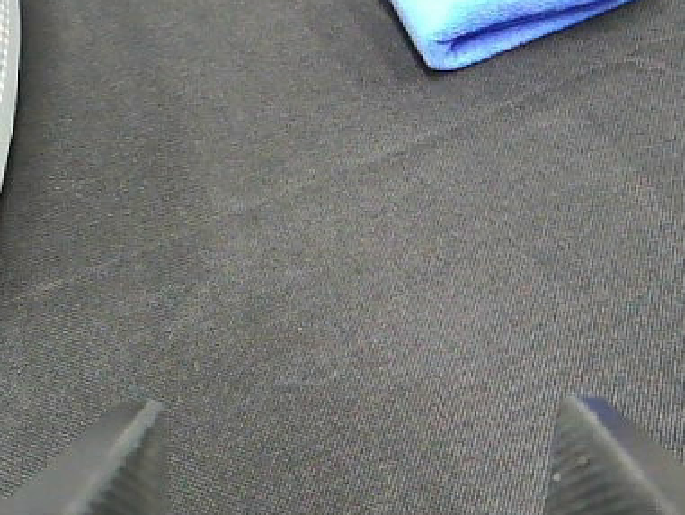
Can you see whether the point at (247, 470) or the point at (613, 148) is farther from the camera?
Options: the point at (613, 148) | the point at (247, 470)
the point at (613, 148)
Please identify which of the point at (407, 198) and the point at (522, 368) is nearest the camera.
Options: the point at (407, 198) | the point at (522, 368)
the point at (522, 368)
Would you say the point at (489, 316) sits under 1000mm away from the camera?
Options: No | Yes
Yes
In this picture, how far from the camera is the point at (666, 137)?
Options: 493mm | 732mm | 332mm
493mm
